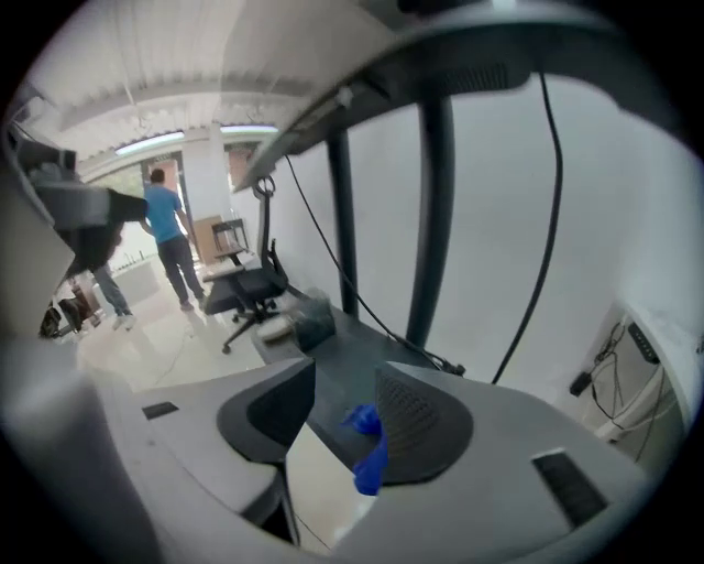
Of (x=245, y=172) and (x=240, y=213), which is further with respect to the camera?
(x=240, y=213)

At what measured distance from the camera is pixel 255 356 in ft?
3.698

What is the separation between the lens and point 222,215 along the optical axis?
2.878 m

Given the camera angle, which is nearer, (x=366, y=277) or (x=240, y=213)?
(x=366, y=277)

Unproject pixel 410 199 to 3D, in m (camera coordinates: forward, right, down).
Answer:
(0.579, 0.236, -0.304)

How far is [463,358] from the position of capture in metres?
0.609

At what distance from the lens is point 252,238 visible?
7.354 feet

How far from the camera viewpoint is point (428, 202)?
0.685ft

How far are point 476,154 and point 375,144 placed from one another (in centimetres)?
39.8

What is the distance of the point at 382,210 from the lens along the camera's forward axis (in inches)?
26.92

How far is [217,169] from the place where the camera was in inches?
95.68

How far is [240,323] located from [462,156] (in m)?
1.951

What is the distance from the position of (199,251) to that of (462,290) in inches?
170.47

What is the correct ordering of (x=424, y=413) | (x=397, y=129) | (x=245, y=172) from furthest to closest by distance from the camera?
(x=397, y=129) > (x=245, y=172) > (x=424, y=413)

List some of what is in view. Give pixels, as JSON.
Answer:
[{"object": "blue cloth", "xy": [372, 459]}]

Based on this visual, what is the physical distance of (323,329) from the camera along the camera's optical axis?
0.378m

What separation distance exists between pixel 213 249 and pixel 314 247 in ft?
10.545

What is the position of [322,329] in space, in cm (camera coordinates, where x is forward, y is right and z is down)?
(37.7, -6.1, 11.7)
